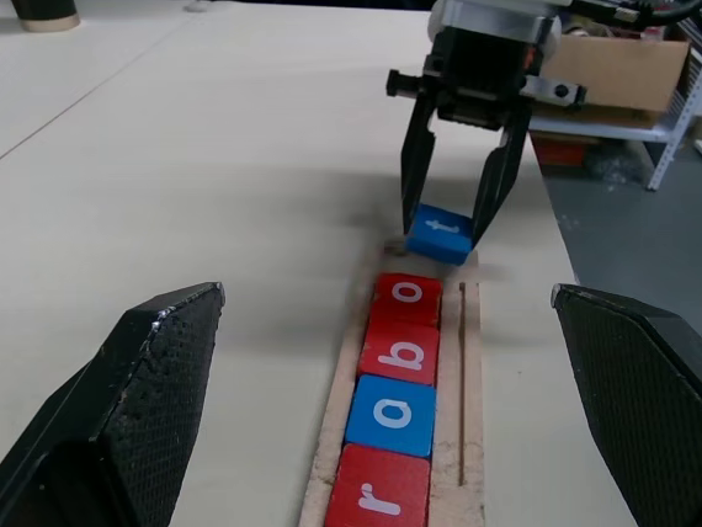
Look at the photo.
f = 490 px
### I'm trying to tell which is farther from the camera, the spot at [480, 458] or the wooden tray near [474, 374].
The wooden tray near [474, 374]

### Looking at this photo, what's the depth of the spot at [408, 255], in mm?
About 270 millimeters

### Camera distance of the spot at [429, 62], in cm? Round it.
About 23 centimeters

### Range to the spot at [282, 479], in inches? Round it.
About 7 inches

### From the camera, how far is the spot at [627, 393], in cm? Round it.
About 8 centimeters

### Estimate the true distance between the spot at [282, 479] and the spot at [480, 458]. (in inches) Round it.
About 3 inches

